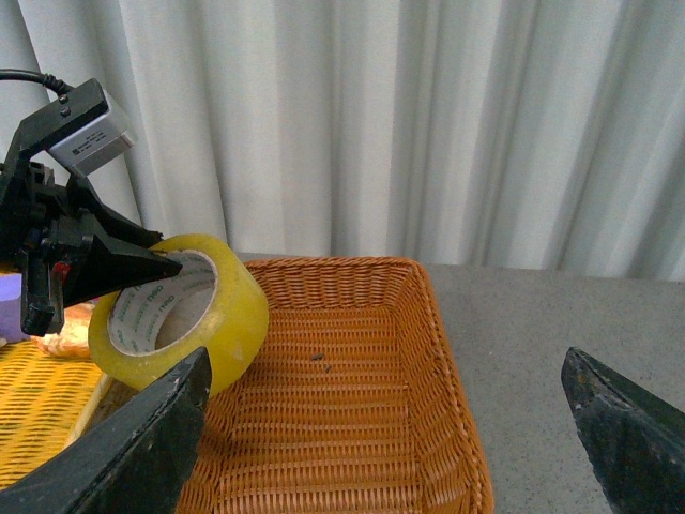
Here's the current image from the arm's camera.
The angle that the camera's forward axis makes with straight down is 61°.
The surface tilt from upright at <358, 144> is 2°.
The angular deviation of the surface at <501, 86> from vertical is 1°.
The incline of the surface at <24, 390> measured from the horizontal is 1°.
